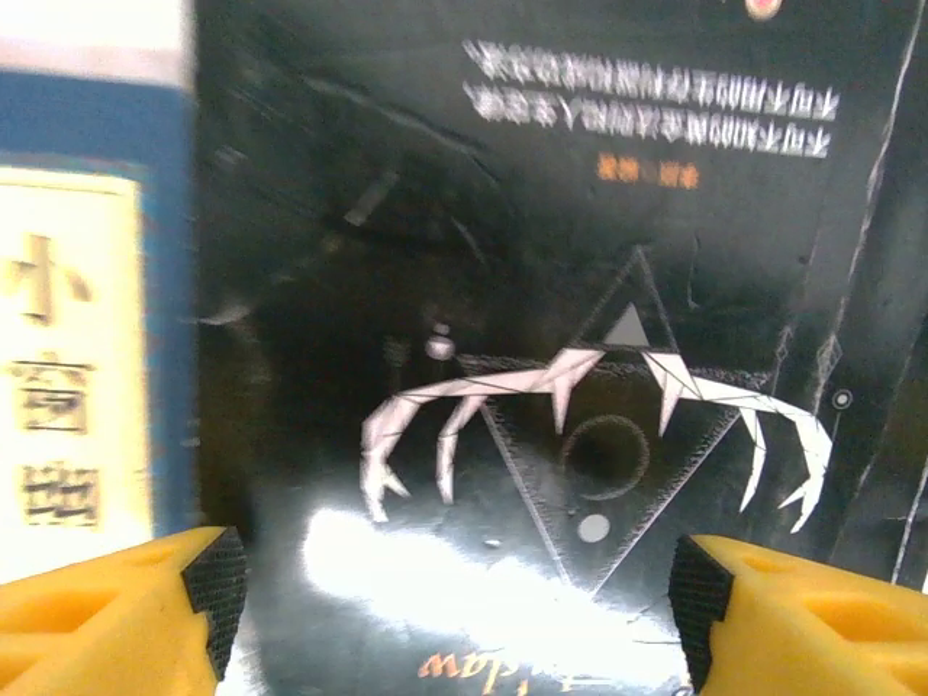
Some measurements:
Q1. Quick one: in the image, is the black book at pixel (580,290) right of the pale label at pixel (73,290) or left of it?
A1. Right

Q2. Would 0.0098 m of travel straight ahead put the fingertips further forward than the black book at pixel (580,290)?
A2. No

